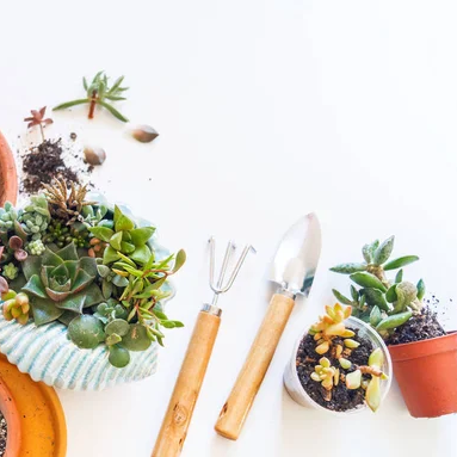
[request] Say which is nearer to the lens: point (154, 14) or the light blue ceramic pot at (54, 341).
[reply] the light blue ceramic pot at (54, 341)
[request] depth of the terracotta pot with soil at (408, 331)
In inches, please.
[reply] ~31.0 inches
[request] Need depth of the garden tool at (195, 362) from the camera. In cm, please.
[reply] ~78.6 centimeters
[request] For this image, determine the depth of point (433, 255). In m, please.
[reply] ~0.859 meters
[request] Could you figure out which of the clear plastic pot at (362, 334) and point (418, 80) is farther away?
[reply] point (418, 80)
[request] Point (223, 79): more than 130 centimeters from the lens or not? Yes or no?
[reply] no
